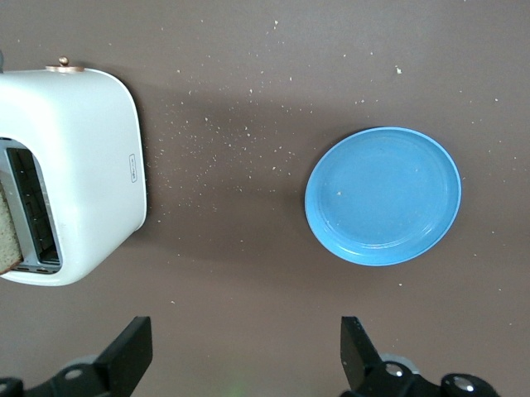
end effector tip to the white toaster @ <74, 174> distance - 9.7 in
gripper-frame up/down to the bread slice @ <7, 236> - Up 0.5 in
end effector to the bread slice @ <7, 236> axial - 6.5 in
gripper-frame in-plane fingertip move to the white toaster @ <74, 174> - Left 7.0 in and up 3.0 in
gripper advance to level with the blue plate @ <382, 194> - 10.8 in
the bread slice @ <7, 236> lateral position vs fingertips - Left 10.2 in
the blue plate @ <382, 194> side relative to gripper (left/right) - Right
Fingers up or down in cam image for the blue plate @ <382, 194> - Up
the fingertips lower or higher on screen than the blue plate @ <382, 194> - Lower
